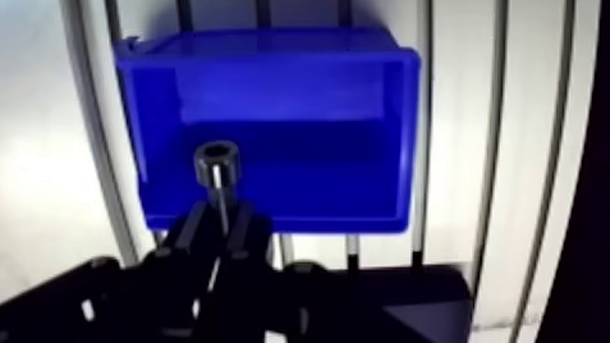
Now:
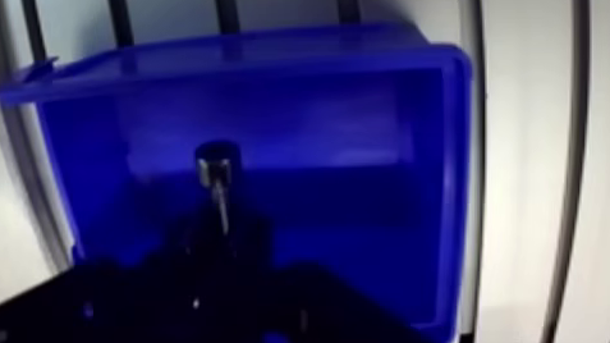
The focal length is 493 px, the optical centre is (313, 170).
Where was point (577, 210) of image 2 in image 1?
[496, 159]
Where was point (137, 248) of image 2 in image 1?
[184, 176]
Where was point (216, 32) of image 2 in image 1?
[254, 24]
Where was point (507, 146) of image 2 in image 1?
[446, 112]
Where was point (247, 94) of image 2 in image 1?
[273, 69]
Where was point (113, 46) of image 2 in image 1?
[177, 29]
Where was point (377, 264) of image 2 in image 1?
[357, 184]
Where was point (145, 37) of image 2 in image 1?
[202, 26]
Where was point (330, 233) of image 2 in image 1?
[324, 166]
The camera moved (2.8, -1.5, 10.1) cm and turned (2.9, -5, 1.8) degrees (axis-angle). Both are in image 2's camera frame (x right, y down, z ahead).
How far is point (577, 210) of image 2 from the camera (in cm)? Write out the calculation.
Match in image 1: (496, 159)
Lens distortion: too large to triangulate
Depth ≈ 21.6 cm
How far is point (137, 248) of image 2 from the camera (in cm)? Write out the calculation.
Match in image 1: (184, 176)
Lens distortion: too large to triangulate
Depth ≈ 22.5 cm
